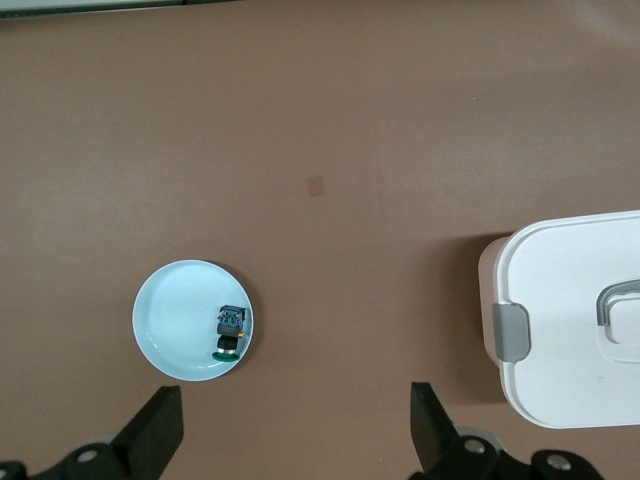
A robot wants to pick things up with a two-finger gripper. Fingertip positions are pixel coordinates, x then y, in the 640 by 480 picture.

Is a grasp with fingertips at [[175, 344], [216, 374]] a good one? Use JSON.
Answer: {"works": false, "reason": "too_narrow"}

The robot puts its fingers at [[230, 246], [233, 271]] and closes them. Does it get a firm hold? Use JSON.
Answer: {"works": false, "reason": "finger_hits_object"}

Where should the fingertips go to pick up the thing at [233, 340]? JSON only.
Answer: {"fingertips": [[214, 324], [263, 325]]}

